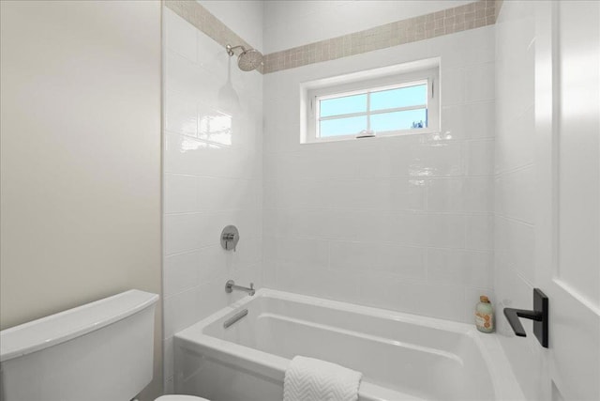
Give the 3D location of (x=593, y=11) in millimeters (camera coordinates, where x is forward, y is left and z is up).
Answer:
(423, -453, 290)

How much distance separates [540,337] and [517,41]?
1.07 m

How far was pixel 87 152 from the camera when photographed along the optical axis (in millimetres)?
1017

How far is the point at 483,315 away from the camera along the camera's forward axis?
1.41 m

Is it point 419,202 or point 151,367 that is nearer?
point 151,367

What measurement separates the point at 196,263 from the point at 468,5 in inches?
80.3

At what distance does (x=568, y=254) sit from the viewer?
1.67 ft

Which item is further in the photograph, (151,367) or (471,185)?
(471,185)

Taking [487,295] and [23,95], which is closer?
[23,95]

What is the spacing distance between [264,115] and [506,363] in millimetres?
1958

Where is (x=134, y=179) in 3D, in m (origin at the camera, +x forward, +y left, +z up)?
(1.18, 0.71, 0.09)

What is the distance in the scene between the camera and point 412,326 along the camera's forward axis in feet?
5.09

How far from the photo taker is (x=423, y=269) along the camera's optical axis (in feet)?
5.27

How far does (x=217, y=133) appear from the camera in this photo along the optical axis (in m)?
1.63

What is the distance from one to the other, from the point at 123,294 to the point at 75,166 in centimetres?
52

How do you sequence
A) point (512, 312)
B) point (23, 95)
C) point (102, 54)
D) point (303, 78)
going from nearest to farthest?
point (512, 312) < point (23, 95) < point (102, 54) < point (303, 78)

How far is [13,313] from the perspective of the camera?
0.84 m

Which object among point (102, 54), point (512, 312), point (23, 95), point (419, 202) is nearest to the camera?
point (512, 312)

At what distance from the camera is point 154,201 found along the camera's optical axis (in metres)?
1.27

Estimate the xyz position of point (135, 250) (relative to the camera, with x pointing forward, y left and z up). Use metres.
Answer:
(1.19, 0.72, -0.22)

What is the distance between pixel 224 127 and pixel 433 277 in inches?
60.0

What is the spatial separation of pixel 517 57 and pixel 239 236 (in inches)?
64.8

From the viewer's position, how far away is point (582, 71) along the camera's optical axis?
455 millimetres
